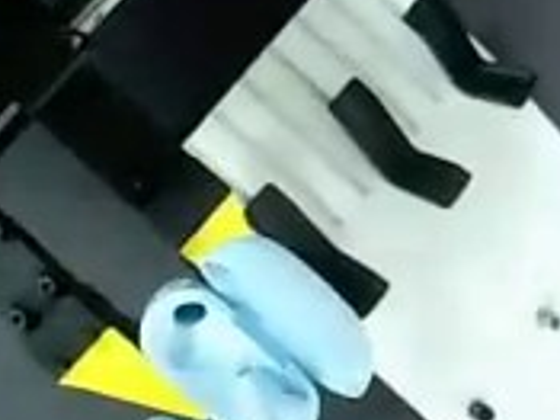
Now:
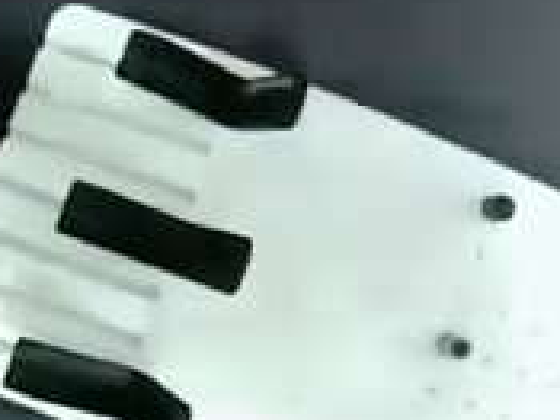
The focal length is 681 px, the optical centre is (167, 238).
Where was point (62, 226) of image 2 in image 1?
[331, 107]
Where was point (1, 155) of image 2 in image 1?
[282, 34]
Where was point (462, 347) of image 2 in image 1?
[555, 323]
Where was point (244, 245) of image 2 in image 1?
[464, 177]
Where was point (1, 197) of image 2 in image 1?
[272, 66]
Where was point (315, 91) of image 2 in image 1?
[520, 90]
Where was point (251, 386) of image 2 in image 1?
[407, 292]
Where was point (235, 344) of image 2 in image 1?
[408, 255]
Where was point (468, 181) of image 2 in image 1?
out of view
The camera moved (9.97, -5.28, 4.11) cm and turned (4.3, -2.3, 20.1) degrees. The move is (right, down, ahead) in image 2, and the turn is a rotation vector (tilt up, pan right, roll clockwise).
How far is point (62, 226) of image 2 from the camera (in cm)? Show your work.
Same point in image 1: (331, 107)
Lens distortion: too large to triangulate
Depth by eye ≈ 24.0 cm
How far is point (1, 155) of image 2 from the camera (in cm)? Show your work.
Same point in image 1: (282, 34)
Lens distortion: too large to triangulate
Depth by eye ≈ 26.4 cm
